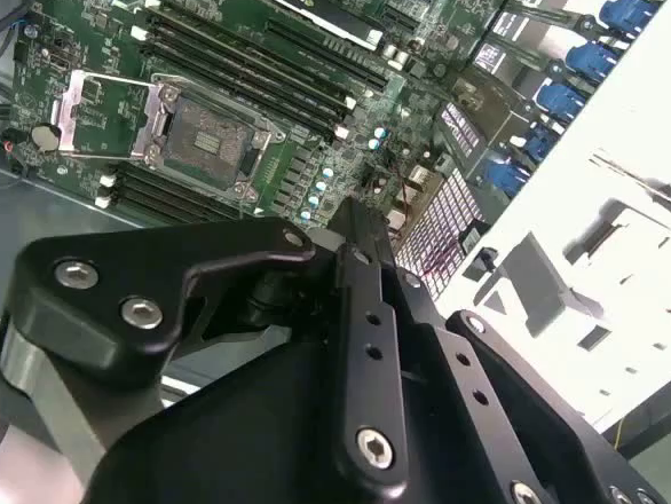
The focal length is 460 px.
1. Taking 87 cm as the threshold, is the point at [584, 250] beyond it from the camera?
No.
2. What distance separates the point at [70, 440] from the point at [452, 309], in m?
0.194 m.
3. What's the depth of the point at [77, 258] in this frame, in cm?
7.6 cm.
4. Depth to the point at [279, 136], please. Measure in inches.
13.4 in.
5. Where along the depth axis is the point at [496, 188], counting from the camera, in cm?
24.5 cm.
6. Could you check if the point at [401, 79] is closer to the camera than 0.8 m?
Yes.
